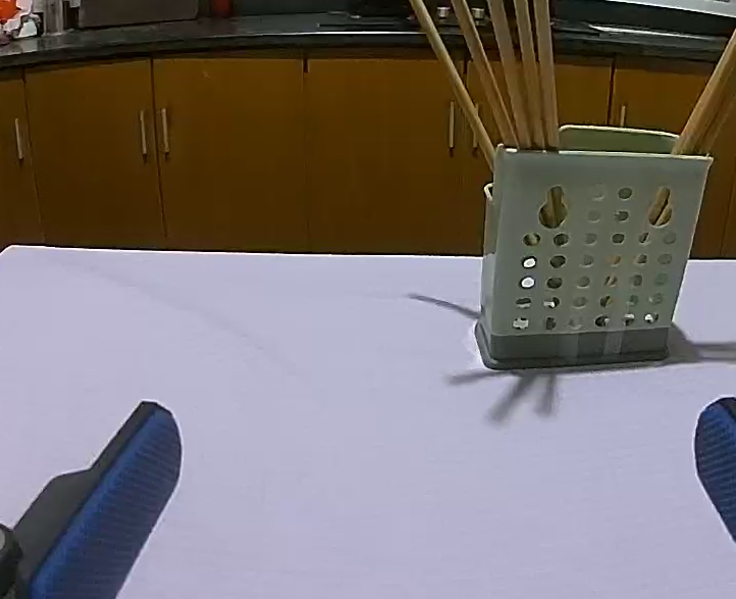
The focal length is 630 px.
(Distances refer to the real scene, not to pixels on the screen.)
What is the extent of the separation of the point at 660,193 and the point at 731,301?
19.5 cm

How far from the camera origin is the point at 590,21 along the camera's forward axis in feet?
6.146

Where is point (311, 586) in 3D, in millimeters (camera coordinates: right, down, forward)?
(-27, 123, 248)

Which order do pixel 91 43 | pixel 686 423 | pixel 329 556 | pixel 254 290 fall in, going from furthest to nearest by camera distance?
pixel 91 43 → pixel 254 290 → pixel 686 423 → pixel 329 556

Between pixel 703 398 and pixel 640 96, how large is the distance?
1321 millimetres

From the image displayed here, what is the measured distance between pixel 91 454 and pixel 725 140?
1.708 meters

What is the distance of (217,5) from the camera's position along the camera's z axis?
5.850 feet

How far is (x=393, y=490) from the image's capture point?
302 mm

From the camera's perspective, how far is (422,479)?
1.016ft

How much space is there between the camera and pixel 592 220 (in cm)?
34.9

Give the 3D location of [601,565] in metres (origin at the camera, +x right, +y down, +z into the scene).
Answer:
(0.101, 0.122, 0.249)

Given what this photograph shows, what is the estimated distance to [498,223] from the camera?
35.4cm

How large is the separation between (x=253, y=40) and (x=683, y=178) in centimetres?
125.9

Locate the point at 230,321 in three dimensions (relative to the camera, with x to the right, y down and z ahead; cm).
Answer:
(-10.0, 1.7, 45.1)

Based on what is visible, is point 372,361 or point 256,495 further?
point 372,361

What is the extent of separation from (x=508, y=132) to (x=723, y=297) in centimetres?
28.6

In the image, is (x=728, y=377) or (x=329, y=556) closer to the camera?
(x=329, y=556)

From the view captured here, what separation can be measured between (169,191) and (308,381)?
1.290 metres

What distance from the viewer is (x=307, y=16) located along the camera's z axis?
1.696 metres

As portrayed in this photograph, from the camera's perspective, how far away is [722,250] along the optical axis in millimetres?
1641

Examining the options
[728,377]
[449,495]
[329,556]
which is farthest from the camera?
[728,377]

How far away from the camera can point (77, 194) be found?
1.543 metres

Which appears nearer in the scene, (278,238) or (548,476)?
(548,476)
